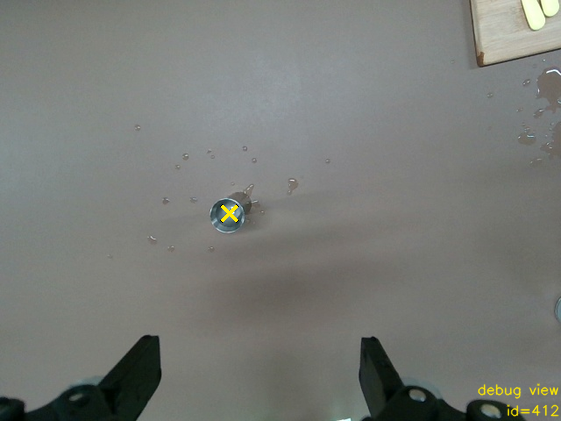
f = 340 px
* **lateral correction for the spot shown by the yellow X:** 6.6 cm left
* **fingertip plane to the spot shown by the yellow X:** 31.5 cm
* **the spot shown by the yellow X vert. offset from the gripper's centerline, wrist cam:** 3.5 cm up
